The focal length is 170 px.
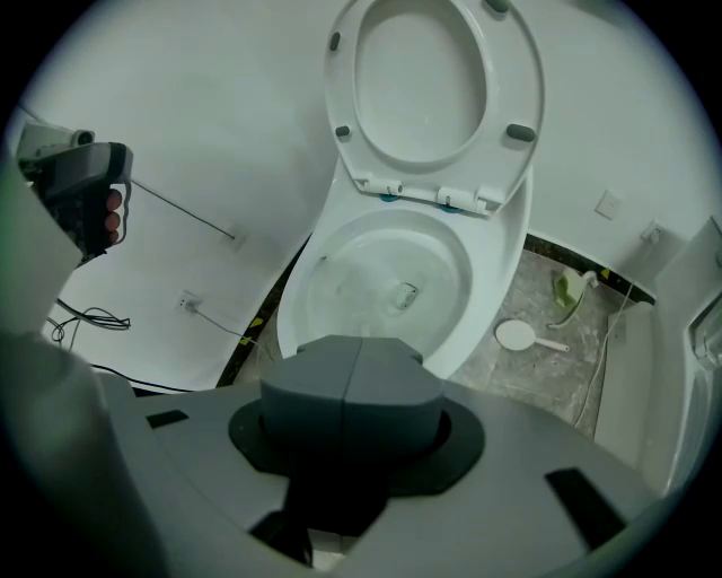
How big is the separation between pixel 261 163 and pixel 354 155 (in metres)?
0.551

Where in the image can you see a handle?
(518, 335)

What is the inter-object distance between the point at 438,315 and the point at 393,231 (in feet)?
0.728

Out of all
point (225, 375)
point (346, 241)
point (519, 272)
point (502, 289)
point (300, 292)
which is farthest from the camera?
point (225, 375)

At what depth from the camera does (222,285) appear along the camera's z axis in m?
0.613

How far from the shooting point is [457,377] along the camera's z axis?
477mm

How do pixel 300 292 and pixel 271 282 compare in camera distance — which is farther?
pixel 271 282

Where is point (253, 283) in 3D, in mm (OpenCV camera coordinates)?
(-513, -6, 732)

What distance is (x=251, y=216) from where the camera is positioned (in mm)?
634

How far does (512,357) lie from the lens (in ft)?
1.456

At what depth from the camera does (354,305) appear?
1.404 ft

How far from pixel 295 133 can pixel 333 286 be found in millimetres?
817

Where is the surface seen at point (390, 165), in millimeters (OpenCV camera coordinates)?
(59, -236, 293)

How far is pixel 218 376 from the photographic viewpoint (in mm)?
652

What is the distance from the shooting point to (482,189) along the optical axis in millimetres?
221

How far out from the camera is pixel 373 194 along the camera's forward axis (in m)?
0.377

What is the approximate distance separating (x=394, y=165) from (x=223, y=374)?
110.1 centimetres

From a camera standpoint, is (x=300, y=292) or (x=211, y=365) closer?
(x=300, y=292)
